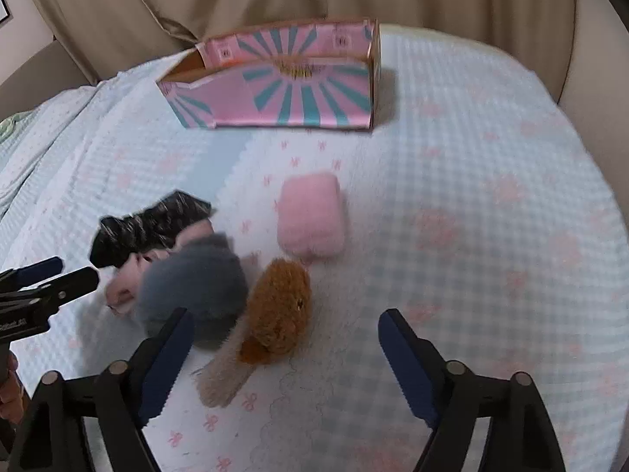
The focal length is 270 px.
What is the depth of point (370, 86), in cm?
24.4
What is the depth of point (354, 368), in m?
0.17
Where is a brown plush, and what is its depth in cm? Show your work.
Pixel: (278, 310)
Opposite edges: (246, 306), (307, 321)
Size in the image = sqrt((307 - 246)^2 + (321 - 306)^2) = 63 px
Physical size: about 4.2 cm
Depth = focal length * physical size / size in the image = 270 * 4.2 / 63 = 18.0 cm
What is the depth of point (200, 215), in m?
0.28
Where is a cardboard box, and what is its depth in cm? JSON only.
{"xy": [292, 72], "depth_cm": 25.9}
